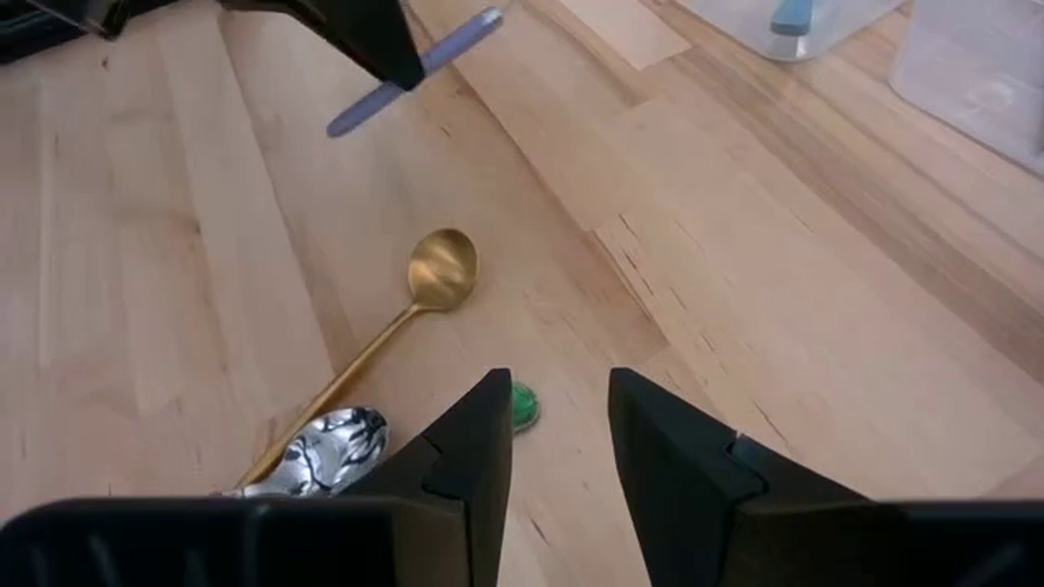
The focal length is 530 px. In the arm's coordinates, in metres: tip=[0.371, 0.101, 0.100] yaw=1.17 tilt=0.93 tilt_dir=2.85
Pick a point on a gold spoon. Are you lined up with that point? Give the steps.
Gold spoon: pixel (436, 273)
Where the gripper would land, going straight down: (589, 499)
Offset right in the image ≈ -0.064 m
Offset up in the image ≈ 0.100 m
Image right, in the arm's axes = (cos(yaw), sin(yaw)) = (cos(1.17), sin(1.17)) = (0.390, 0.921)
Image up, in the arm's axes = (-sin(yaw), cos(yaw)) = (-0.921, 0.390)
Move = offset right × image right + offset up × image up = -0.064 × (0.390, 0.921) + 0.100 × (-0.921, 0.390) = (-0.117, -0.020) m
New position = tip + move = (0.371, 0.101) + (-0.117, -0.020) = (0.254, 0.081) m
Distance to move = √((-0.117)² + (-0.020)²) = 0.119 m
Lined up (within 0.02 m)? 0.119 ≥ 0.02, so no
